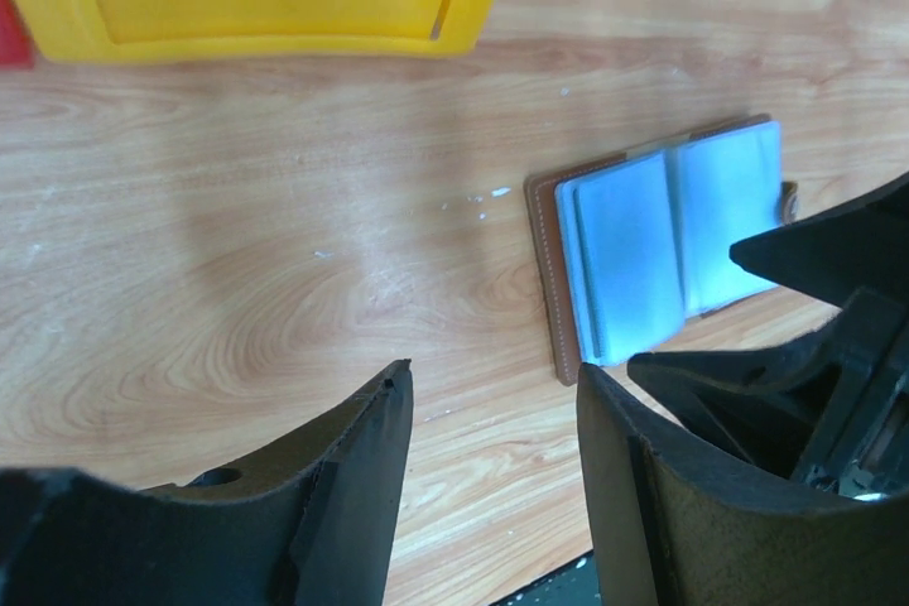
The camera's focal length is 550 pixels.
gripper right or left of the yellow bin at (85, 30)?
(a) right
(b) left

(a) right

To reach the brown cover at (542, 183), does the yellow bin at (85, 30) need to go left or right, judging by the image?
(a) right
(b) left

(a) right

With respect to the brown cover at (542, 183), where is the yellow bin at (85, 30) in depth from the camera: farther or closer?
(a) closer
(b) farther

(a) closer

